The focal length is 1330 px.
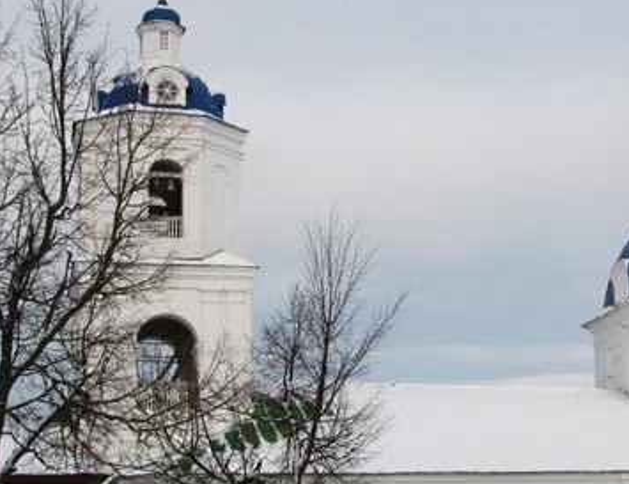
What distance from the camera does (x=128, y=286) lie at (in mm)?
13851

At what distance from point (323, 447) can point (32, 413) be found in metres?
5.12

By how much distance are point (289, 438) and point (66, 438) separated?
16.8 feet

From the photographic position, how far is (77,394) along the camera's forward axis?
1299cm

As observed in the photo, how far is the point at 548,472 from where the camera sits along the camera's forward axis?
27.0 m

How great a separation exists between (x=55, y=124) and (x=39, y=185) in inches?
25.7

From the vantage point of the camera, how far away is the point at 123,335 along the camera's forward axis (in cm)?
1364

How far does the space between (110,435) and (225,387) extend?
84.9 inches

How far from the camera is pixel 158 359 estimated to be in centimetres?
1750

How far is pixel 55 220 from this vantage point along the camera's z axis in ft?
43.4

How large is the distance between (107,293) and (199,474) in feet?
18.0

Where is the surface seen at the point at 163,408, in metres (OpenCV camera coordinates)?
(-1.53, 1.71, 13.82)

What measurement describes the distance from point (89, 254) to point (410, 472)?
13491mm

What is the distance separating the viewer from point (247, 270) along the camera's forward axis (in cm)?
2856

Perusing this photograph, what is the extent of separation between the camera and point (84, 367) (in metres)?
13.5

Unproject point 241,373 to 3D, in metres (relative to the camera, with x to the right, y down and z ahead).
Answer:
(-0.97, 1.77, 18.14)

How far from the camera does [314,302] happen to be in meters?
18.3

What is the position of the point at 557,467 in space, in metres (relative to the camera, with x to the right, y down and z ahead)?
(5.02, 4.66, 27.18)
